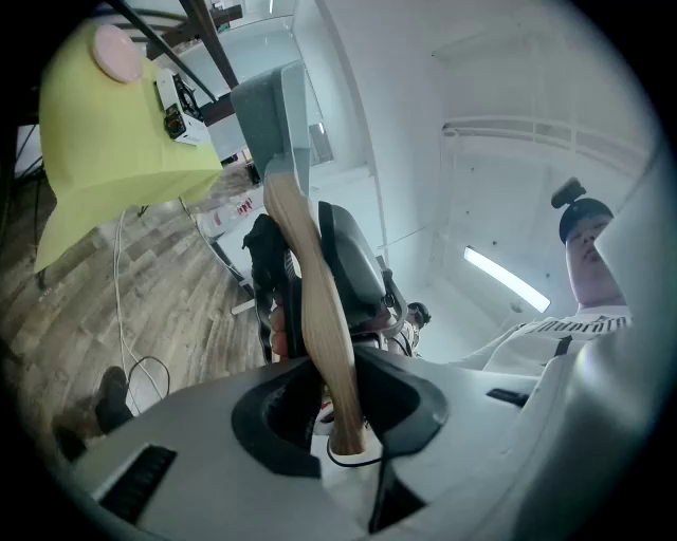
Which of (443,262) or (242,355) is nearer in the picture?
(242,355)

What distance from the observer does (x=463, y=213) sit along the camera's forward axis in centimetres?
212.5

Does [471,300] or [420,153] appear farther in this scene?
[471,300]

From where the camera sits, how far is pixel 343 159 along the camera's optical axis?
3.44 meters

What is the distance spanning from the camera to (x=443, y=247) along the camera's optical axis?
108.28 inches

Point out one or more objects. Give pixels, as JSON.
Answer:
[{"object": "wooden handle", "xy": [316, 308]}]

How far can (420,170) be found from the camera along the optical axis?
6.586 ft

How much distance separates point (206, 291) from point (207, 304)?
15.7cm

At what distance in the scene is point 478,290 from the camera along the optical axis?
2329 millimetres

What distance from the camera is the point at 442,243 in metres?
2.73

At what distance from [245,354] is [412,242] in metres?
3.01

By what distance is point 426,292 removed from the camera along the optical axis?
3378 millimetres

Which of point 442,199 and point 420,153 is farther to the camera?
point 442,199

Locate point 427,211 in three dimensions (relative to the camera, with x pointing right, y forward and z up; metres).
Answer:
(1.538, 2.442, 1.016)

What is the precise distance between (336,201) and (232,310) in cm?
189.4

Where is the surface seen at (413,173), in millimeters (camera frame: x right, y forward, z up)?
(1098, 2009, 1430)

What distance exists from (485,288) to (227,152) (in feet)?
19.29

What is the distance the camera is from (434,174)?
2089 millimetres
